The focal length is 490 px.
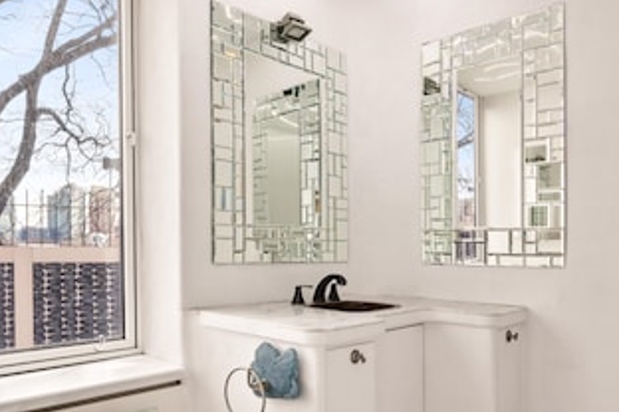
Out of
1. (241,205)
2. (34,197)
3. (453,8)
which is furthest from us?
(453,8)

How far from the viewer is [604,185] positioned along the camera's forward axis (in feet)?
7.30

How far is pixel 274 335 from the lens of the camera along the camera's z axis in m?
1.75

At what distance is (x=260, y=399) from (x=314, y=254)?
99 cm

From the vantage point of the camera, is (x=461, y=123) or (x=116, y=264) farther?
(x=461, y=123)

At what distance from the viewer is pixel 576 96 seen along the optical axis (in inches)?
91.6

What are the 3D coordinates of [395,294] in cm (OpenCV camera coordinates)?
(49, 52, 283)

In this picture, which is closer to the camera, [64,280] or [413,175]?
[64,280]

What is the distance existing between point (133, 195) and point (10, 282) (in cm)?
63

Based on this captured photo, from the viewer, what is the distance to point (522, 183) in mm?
2421

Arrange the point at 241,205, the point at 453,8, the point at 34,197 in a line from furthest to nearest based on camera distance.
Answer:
1. the point at 453,8
2. the point at 241,205
3. the point at 34,197

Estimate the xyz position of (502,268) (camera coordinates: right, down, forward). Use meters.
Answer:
(0.93, 0.32, 2.45)

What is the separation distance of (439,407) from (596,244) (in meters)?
0.99

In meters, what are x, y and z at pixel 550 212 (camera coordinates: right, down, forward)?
(1.10, 0.05, 2.33)

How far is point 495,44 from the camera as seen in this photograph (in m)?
2.57

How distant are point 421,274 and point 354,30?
1452 mm

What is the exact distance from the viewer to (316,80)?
273 cm

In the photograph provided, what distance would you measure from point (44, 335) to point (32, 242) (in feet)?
1.25

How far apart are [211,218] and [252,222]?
234 mm

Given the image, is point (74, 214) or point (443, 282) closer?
point (74, 214)

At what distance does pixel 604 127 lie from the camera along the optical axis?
88.4 inches

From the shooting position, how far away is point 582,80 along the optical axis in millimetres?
2316

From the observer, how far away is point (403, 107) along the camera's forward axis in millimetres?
2895
